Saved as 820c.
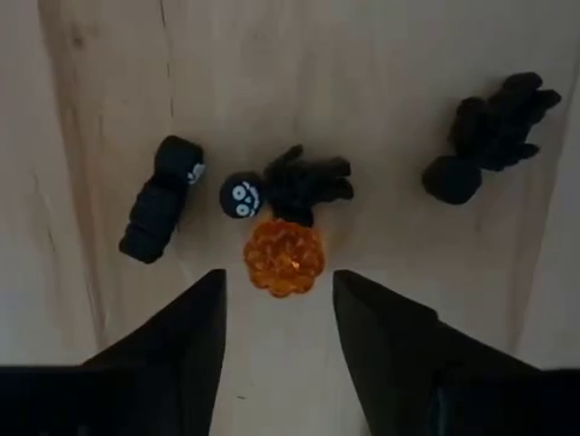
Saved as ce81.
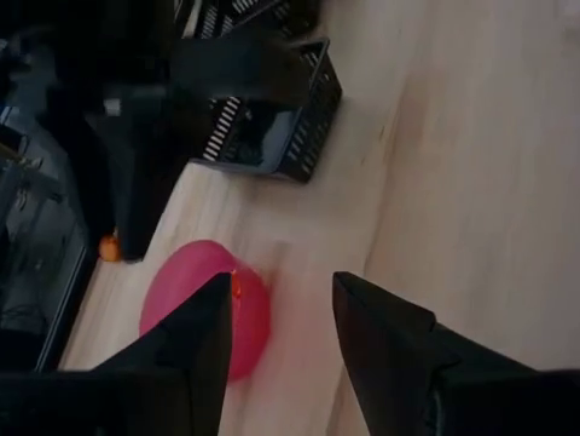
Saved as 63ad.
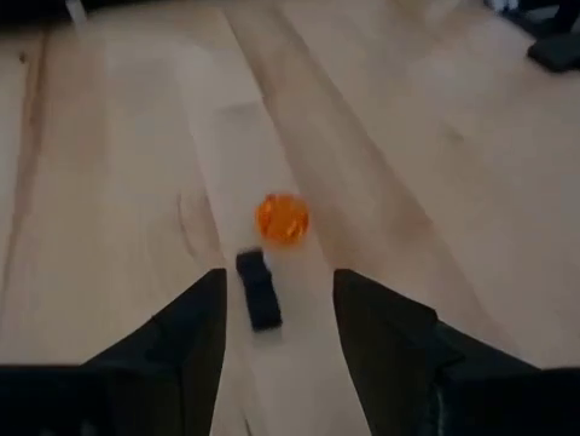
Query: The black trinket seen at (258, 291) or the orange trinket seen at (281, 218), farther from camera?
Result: the orange trinket
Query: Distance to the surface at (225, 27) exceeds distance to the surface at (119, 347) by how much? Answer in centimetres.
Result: 23.1 cm
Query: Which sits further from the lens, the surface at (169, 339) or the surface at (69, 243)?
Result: the surface at (69, 243)
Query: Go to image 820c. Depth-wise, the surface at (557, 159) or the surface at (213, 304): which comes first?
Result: the surface at (213, 304)
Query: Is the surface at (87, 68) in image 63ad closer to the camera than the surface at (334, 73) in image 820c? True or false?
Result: false
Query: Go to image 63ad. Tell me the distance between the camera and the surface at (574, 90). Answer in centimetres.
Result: 24.4 cm
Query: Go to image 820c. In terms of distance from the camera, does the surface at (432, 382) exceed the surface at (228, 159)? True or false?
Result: false
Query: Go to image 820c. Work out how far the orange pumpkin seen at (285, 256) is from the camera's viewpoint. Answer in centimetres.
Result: 10.4 cm
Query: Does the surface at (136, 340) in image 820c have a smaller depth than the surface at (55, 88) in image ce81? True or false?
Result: true
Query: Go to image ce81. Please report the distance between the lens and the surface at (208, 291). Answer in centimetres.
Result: 8.8 cm
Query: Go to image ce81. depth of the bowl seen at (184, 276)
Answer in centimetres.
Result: 32.3 cm
